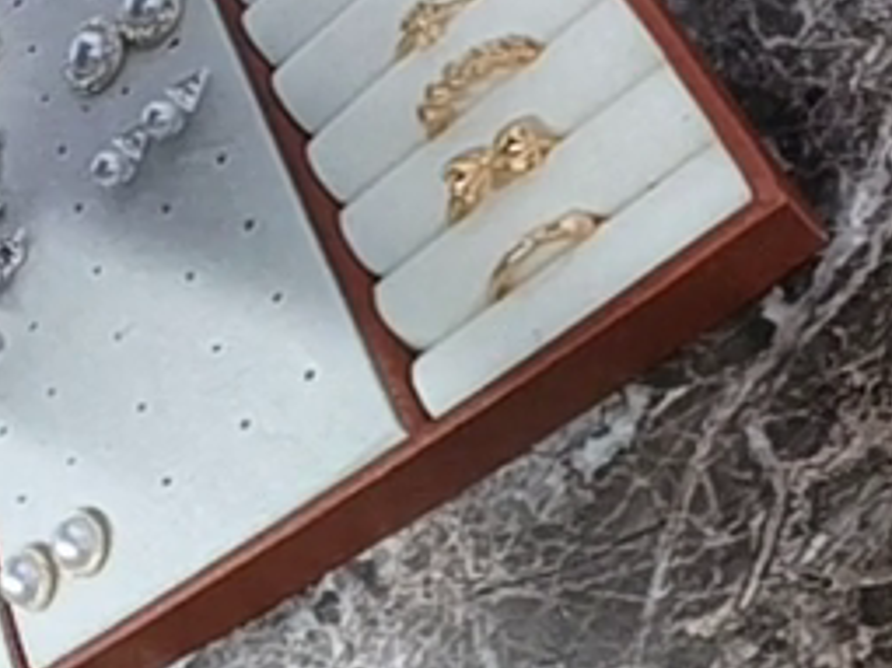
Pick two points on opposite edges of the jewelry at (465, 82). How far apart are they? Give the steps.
True size: about 2.0 cm
Edge pixels: (420, 119), (524, 36)
Size in the image = sqrt((524 - 420)^2 + (119 - 36)^2) = 133 px
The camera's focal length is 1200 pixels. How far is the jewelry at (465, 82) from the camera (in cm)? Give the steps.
Depth = focal length * true size / size in the image = 1200 * 2.0 / 133 = 18.0 cm
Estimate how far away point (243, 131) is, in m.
0.200
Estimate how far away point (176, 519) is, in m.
0.184
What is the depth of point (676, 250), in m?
0.153
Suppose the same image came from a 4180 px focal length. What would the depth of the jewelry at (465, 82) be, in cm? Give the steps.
Depth = focal length * true size / size in the image = 4180 * 2.0 / 133 = 62.9 cm
